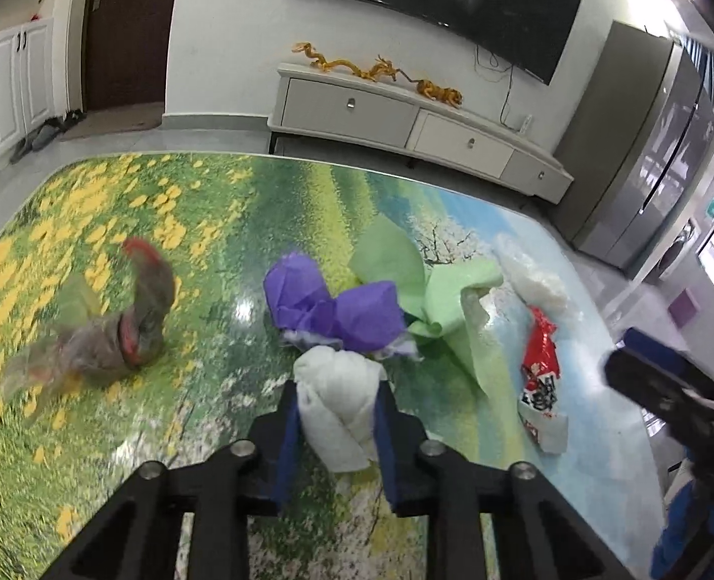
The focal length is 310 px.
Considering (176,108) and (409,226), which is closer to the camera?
(409,226)

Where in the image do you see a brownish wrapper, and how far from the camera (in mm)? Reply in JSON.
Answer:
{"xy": [135, 316], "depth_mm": 104}

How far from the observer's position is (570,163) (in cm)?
159.7

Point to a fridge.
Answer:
[646,144]

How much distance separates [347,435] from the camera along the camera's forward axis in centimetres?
10.8

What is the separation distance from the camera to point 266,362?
134 mm

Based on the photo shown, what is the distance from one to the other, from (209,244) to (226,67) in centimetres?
155.6

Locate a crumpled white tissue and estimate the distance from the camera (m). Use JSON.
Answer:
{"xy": [340, 400], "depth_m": 0.107}

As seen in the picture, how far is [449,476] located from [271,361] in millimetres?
95

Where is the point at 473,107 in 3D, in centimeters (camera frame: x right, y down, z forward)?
(68.2, -105.3, 148.1)

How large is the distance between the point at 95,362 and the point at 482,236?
297 mm

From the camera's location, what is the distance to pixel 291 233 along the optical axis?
199 millimetres

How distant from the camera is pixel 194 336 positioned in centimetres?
13.1

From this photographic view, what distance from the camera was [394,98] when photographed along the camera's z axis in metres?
1.163

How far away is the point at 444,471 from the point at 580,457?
15.5 cm

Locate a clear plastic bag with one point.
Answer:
(532, 276)

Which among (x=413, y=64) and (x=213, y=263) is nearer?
(x=213, y=263)

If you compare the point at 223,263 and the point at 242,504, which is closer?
the point at 242,504

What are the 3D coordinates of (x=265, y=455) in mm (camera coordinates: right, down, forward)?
(-25, 45, 74)

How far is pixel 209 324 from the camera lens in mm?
138

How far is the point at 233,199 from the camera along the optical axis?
20.9cm
